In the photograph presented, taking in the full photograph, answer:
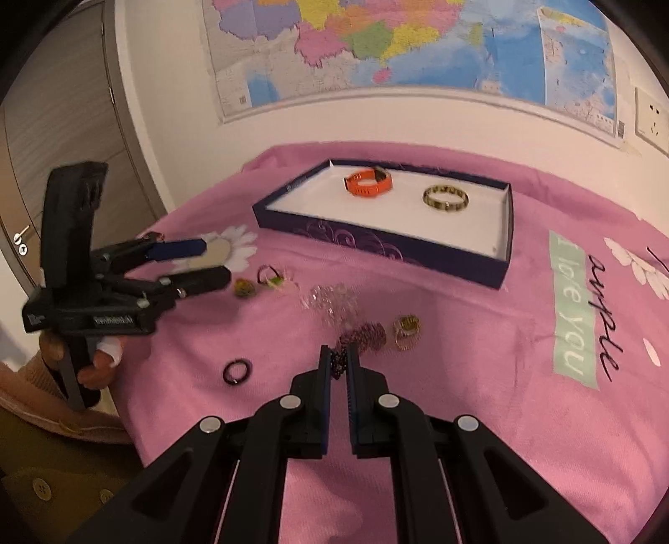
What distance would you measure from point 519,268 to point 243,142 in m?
0.73

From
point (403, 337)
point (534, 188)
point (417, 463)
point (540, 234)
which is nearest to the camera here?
point (417, 463)

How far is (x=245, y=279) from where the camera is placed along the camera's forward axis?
0.794 ft

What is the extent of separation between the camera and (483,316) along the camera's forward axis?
0.18 meters

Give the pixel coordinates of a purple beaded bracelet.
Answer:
[366, 335]

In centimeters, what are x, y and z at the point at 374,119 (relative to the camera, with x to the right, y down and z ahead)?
(7.2, -32.2, 40.4)

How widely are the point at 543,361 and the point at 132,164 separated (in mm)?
1571

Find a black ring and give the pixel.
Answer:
(237,371)

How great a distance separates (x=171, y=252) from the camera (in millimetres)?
209

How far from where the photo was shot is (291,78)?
1.354ft

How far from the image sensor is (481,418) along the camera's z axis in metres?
0.12

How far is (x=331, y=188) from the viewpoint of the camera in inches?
15.03

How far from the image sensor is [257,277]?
255mm

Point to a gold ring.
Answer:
(407, 329)

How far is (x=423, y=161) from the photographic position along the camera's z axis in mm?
387

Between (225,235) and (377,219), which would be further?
(225,235)

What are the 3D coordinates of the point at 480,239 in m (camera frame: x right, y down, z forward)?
(0.157, -0.055, 0.244)

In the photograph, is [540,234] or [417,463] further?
[540,234]

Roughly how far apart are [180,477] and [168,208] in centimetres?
153.5

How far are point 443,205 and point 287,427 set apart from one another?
302 millimetres
